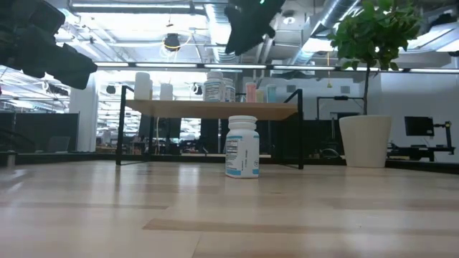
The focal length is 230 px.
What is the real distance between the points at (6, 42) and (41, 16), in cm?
7.3
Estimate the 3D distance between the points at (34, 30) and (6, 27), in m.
0.071
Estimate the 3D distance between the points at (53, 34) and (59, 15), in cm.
3.3
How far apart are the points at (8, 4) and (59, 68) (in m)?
0.148
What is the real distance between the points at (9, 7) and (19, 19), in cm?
6.0
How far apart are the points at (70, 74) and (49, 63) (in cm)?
3.5
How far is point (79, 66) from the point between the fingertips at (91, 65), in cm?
1.7
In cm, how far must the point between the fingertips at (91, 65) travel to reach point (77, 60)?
1.8
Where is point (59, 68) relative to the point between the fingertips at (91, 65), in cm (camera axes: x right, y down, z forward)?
-3.6, 0.8, -1.6
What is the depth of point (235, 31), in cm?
51.3
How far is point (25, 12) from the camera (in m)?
0.334
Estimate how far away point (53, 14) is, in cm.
36.2
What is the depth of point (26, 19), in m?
0.334
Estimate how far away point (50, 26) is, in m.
0.368
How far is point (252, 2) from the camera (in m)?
0.501
